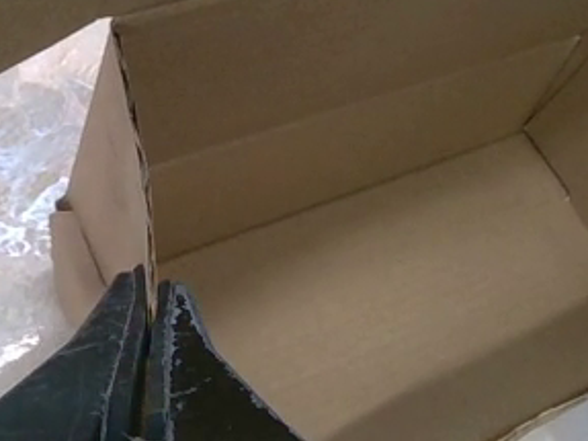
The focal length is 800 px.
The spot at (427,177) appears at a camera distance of 10.9 in.
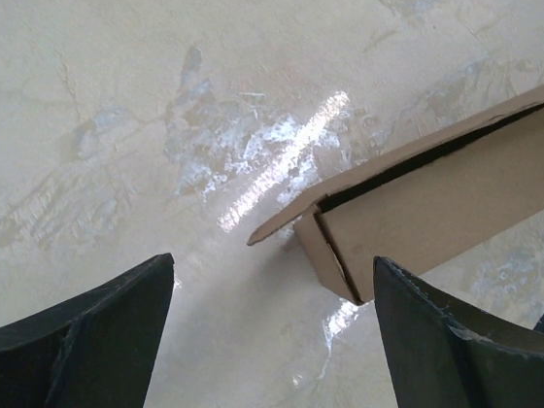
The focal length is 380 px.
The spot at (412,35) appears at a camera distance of 11.9 in.
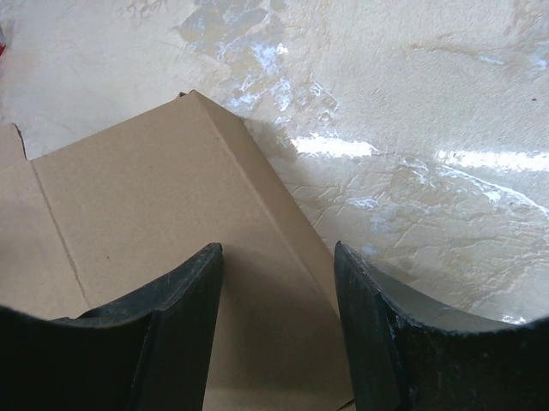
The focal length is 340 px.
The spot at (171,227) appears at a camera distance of 6.3 in.
